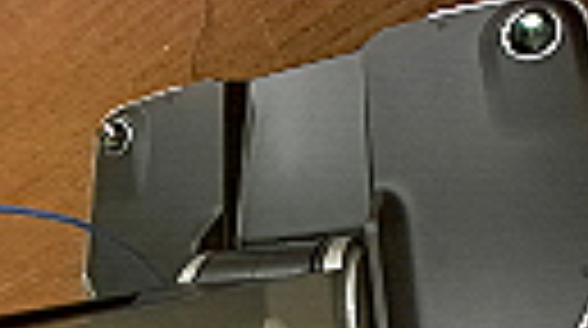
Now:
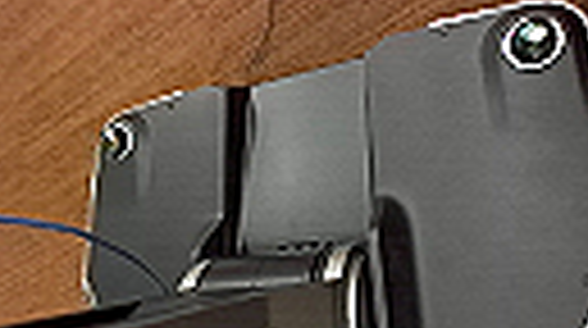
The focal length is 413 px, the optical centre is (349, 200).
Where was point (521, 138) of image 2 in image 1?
[520, 130]
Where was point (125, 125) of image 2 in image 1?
[124, 120]
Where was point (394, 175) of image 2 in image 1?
[393, 168]
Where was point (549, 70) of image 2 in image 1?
[548, 61]
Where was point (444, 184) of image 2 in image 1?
[442, 176]
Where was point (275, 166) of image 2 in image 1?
[274, 159]
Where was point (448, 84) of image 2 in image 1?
[447, 76]
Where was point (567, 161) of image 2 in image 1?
[566, 153]
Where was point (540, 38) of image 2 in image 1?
[539, 29]
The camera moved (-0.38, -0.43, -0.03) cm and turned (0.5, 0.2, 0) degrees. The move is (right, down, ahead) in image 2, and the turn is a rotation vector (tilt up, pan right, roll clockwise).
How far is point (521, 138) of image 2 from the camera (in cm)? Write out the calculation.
In image 1: (520, 130)
Lens distortion: small
With the camera's turn undone = (520, 130) rotated by (-0.5, -0.2, 0) degrees = (518, 134)
Parallax in y = 134 − 138 = -4 px, too small to triangulate
Estimated depth ≈ 40.4 cm
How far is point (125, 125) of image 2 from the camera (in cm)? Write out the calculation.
In image 1: (124, 120)
Lens distortion: small
With the camera's turn undone = (124, 120) rotated by (-0.5, -0.2, 0) degrees = (123, 124)
Parallax in x = 123 − 125 = -2 px, too small to triangulate
Estimated depth ≈ 57.6 cm
